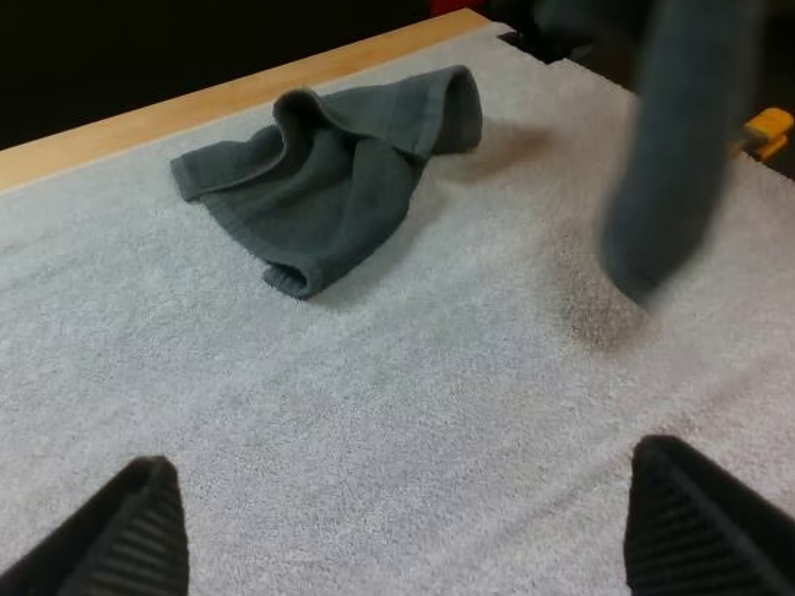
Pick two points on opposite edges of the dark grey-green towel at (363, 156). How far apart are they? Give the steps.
Physical span ≈ 22.6 cm
Edge pixels: (230, 235), (477, 89)
Span in the image = √((477 − 230)² + (235 − 89)²) = 287 px
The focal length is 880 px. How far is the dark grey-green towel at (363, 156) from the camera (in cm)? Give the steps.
Depth = focal length × physical span ÷ span in the image = 880 × 22.6 ÷ 287 = 69.3 cm
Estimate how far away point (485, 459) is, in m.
0.488
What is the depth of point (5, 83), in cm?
83.4
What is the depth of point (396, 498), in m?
0.469
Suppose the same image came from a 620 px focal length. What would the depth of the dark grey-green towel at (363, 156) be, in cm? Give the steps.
Depth = focal length × physical span ÷ span in the image = 620 × 22.6 ÷ 287 = 48.8 cm
